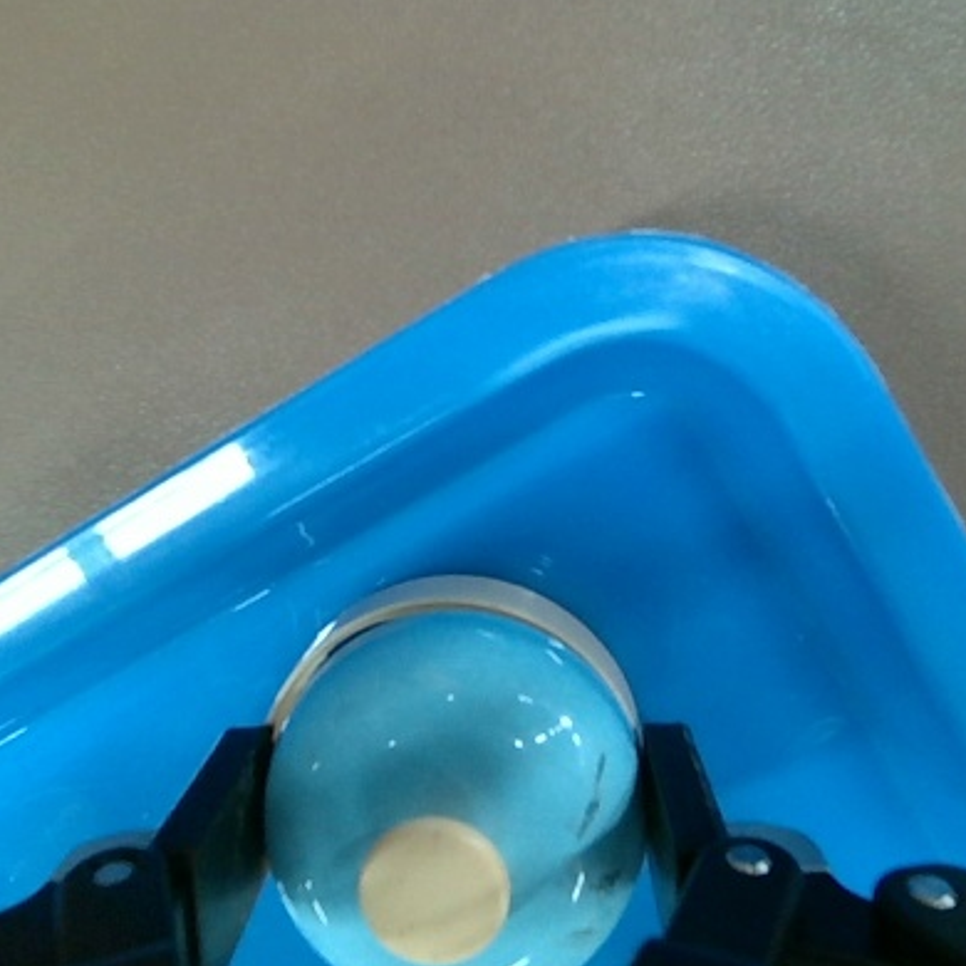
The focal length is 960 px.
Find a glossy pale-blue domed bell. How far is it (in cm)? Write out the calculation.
Pixel: (447, 776)
Opposite edges: (266, 791), (637, 791)
Size in pixels = 637 - 266 = 371 px
True size ≈ 5.3 cm
Depth = focal length * true size / size in pixels = 960 * 5.3 / 371 = 13.7 cm
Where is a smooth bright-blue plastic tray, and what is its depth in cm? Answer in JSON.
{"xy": [907, 585], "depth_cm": 13.1}
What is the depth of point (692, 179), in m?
0.16
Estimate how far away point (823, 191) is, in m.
0.15
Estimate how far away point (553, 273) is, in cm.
12.8
